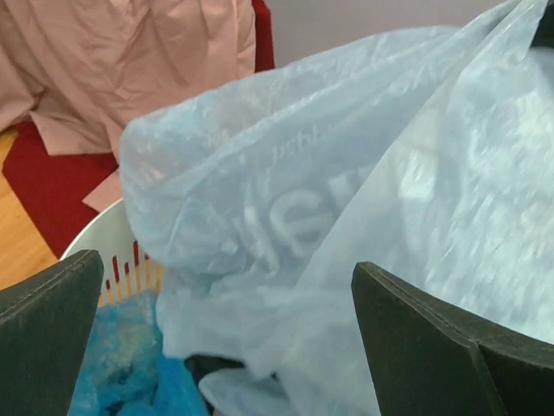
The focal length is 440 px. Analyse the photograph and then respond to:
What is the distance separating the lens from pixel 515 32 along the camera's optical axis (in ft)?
0.61

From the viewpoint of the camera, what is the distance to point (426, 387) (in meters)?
0.10

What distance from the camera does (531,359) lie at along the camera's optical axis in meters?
0.07

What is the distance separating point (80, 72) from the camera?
63.6 cm

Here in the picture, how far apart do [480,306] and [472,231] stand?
0.03 m

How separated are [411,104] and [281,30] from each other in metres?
0.70

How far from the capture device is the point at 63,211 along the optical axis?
68.6 centimetres

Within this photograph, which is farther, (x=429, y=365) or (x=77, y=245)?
(x=77, y=245)

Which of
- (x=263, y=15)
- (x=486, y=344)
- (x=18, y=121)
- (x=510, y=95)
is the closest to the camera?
(x=486, y=344)

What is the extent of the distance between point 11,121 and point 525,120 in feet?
2.62

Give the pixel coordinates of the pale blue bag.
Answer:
(398,193)

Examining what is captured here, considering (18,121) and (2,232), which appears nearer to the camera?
(2,232)

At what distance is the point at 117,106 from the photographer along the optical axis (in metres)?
0.66

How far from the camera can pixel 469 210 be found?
174 millimetres

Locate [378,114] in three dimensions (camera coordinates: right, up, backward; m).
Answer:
(0.046, 0.043, -0.208)

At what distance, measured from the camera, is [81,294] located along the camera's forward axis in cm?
12.3

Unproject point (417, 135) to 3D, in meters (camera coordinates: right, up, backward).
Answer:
(0.054, 0.028, -0.178)
